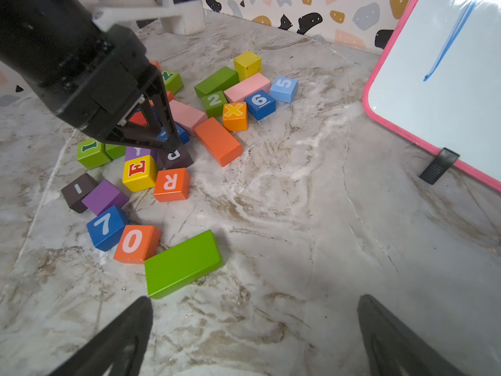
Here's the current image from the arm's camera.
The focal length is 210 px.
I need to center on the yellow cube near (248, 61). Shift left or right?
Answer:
Confirmed: left.
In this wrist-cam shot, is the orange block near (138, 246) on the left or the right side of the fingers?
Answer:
I'm going with left.
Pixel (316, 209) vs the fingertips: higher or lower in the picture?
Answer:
In the picture, pixel (316, 209) appears higher than the fingertips.
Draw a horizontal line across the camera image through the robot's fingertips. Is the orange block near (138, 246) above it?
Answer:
Yes.
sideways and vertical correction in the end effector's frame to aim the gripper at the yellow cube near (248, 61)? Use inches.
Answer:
It's 0.5 inches to the left and 4.0 inches up in the gripper's frame.
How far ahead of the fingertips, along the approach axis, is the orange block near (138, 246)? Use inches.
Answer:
Something like 3.2 inches.
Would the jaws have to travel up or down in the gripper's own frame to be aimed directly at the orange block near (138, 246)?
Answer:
Go down.
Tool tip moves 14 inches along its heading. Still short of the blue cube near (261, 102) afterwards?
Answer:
No
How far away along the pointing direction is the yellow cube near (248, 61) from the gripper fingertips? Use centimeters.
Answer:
26.8 centimeters.
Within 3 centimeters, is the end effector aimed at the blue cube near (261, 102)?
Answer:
No
